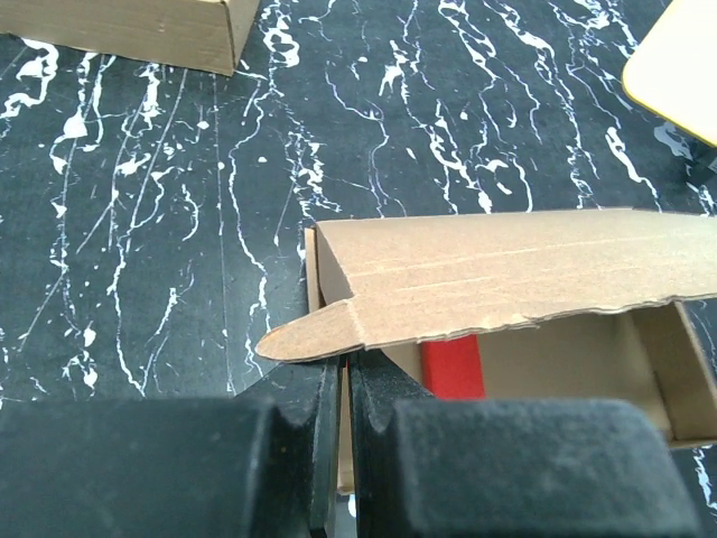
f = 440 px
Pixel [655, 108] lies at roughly 31.9 centimeters from the camera.
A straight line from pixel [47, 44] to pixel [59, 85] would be 4.2 centimeters long.
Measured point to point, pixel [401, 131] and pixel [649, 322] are 20.0 centimeters apart.
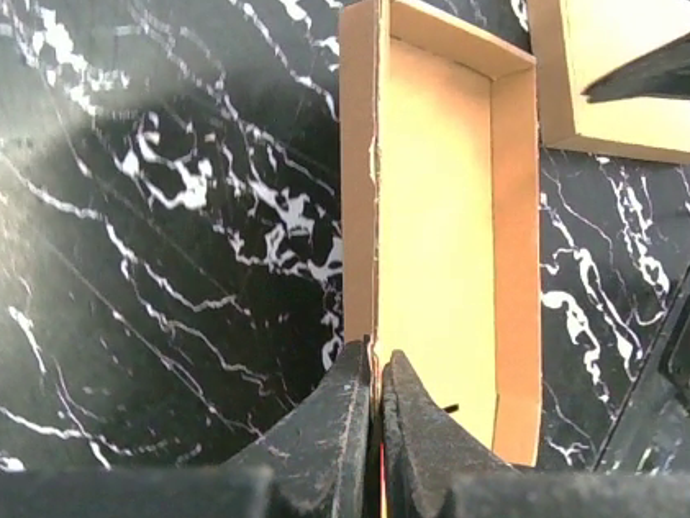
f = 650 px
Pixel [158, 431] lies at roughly 27.8 centimeters from the camera.
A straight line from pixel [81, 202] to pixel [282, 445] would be 21.7 centimeters long.
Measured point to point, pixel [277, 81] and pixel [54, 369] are 17.4 centimeters apart.
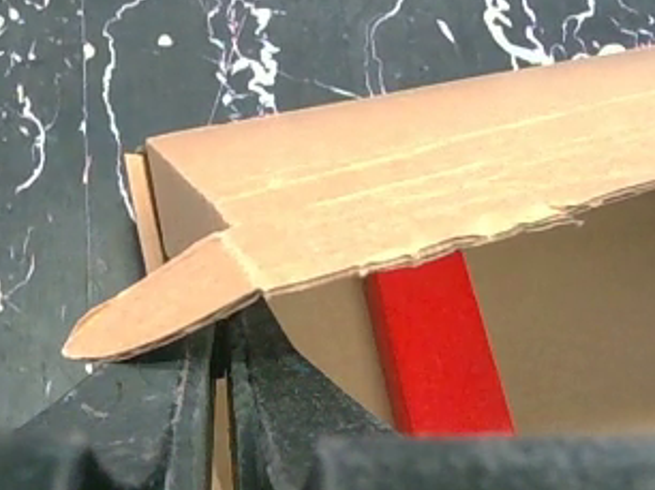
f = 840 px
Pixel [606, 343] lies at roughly 26.8 centimeters from the camera.
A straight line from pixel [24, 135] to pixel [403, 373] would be 14.1 centimeters long.
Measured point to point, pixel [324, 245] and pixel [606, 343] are 17.5 centimeters apart.
